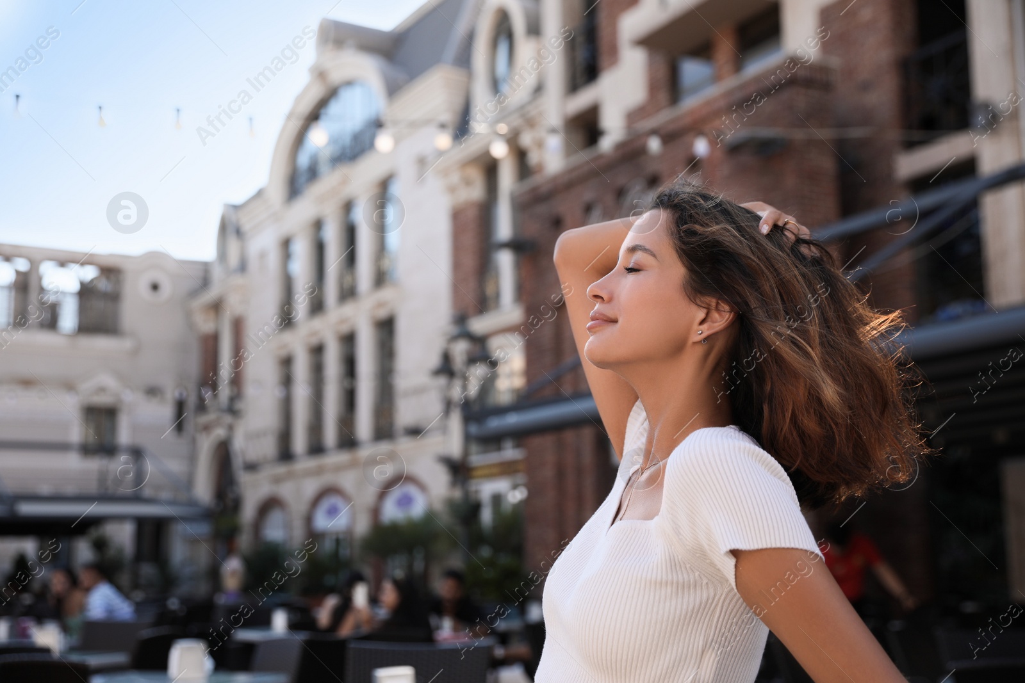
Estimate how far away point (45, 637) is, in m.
6.133
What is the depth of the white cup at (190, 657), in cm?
466.0
